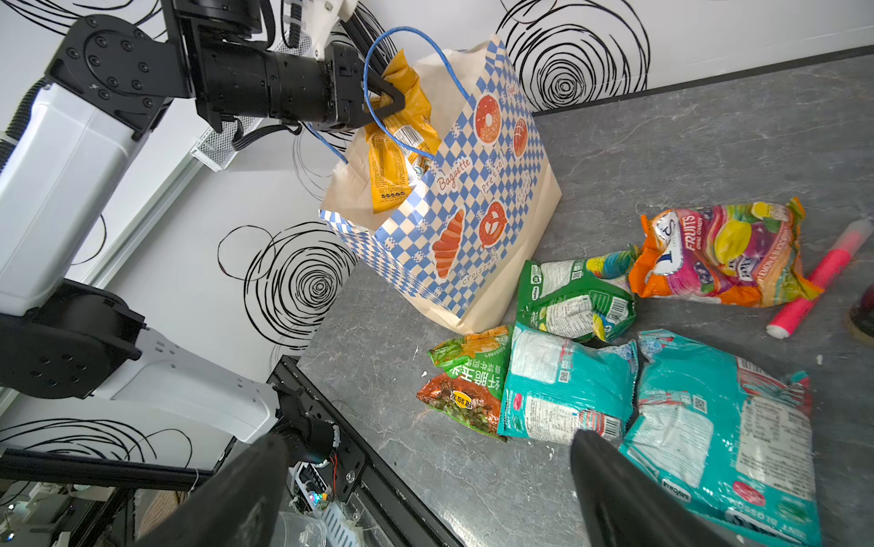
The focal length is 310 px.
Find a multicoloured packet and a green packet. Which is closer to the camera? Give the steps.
Multicoloured packet: pixel (724, 253), depth ≈ 32.4 cm
Green packet: pixel (575, 295), depth ≈ 37.4 cm
Depths: 32.4 < 37.4
Closer to the camera: multicoloured packet
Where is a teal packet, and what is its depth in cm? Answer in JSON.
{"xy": [569, 386], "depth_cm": 32.4}
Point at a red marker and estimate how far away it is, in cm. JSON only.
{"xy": [790, 314], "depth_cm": 28.9}
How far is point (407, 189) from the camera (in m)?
0.404
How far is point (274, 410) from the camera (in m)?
0.434
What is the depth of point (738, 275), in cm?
31.1
